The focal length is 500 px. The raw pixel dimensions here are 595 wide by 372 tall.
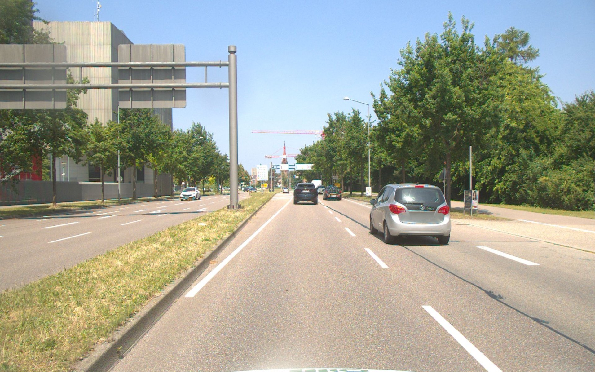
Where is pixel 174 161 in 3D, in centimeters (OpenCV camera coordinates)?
(-1777, -285, 6983)

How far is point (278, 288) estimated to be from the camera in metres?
7.46

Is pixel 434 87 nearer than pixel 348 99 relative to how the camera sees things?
Yes

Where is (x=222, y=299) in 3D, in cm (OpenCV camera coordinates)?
(-108, 150, 677)

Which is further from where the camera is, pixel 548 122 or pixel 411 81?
pixel 548 122

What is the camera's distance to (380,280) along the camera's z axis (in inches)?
324

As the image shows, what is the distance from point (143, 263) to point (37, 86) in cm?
1989

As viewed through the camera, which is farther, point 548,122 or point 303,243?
point 548,122

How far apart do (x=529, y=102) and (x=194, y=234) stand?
106ft

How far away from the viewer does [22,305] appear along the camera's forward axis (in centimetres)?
531

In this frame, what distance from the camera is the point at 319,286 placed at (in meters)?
7.61

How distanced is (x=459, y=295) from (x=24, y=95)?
24103 mm

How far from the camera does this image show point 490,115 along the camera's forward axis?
24427mm

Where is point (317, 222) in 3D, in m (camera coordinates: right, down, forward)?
(0.60, 1.54, 20.40)

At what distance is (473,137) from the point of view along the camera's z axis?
88.5 ft

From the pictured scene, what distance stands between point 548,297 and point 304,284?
3.51 m

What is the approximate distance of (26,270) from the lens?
908cm

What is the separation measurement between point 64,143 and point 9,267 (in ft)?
99.2

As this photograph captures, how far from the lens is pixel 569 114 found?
34.4m

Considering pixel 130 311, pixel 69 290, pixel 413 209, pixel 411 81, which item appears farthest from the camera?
pixel 411 81

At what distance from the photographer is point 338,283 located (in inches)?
315

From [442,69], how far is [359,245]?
16022mm

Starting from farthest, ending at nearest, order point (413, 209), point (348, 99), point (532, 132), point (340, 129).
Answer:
point (340, 129) > point (348, 99) > point (532, 132) > point (413, 209)
